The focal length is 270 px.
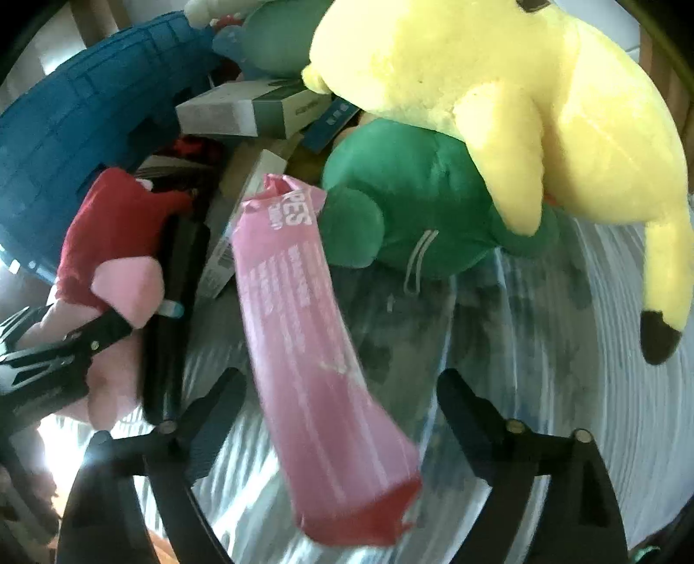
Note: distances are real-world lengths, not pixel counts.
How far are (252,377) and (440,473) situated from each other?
0.128 meters

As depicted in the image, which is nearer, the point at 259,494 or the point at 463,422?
the point at 463,422

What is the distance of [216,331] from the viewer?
0.182 meters

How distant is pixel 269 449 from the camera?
0.447ft

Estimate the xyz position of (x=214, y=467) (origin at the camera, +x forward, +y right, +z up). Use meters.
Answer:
(0.133, -0.084, -0.112)

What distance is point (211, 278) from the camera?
183 millimetres

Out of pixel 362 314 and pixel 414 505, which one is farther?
pixel 362 314

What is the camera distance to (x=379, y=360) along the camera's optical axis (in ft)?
0.498

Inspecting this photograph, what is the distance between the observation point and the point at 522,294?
0.507 feet

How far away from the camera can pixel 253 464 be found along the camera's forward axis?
0.433 feet

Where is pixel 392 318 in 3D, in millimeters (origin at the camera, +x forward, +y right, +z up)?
(163, 31, -15)

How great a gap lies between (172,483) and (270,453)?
0.102 meters

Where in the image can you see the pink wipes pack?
(312, 329)

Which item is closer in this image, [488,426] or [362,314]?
[488,426]

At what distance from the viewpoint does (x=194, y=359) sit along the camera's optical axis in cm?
17.4

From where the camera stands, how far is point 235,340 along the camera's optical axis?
175 millimetres

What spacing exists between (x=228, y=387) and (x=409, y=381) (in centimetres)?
9.7

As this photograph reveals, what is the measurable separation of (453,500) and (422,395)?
0.219 ft
